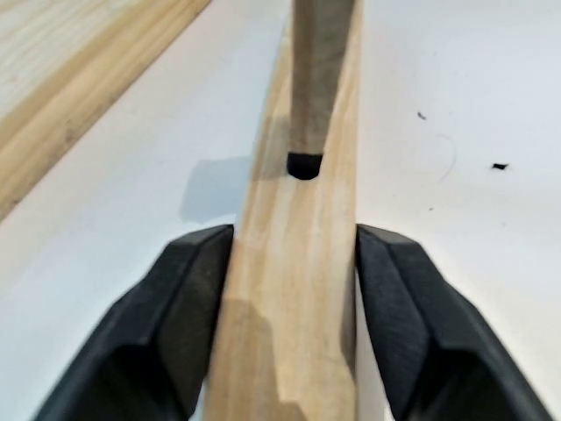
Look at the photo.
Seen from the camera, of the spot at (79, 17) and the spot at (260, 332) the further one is the spot at (79, 17).
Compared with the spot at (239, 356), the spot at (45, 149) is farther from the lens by 43 millimeters.
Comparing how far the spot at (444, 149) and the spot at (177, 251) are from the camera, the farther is the spot at (444, 149).
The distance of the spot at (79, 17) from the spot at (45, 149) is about 71 millimeters.
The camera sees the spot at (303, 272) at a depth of 84 millimeters.
